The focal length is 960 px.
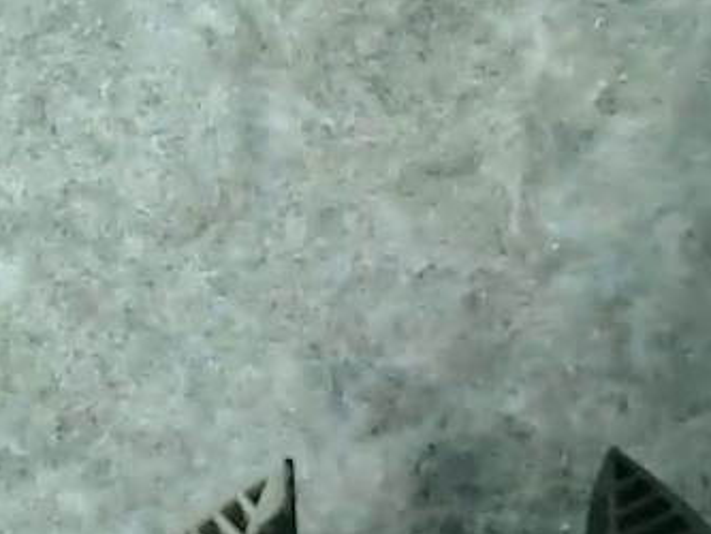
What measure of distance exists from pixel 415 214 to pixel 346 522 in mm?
50

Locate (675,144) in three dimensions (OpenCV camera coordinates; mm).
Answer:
(48, -18, 144)

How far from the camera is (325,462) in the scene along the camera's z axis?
0.490ft

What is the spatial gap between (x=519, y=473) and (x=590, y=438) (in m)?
0.012

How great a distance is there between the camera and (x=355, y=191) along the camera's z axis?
159 millimetres

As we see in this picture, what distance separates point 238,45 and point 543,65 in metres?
0.055

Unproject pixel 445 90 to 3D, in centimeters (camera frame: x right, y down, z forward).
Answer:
(1.5, -2.9, 16.0)

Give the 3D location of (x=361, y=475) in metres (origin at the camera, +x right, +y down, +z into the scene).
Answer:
(0.001, 0.032, 0.147)

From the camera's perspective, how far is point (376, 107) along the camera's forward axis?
0.528 ft

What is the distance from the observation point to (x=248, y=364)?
6.22 inches

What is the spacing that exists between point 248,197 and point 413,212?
0.098 ft

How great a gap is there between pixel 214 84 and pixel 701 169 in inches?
3.32

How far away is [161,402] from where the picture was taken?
0.161 meters

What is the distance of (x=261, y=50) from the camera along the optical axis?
17.3 cm

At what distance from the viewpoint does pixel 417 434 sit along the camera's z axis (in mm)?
146

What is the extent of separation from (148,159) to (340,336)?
0.050 meters

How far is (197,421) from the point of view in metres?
0.158

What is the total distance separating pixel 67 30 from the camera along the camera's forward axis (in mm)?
188
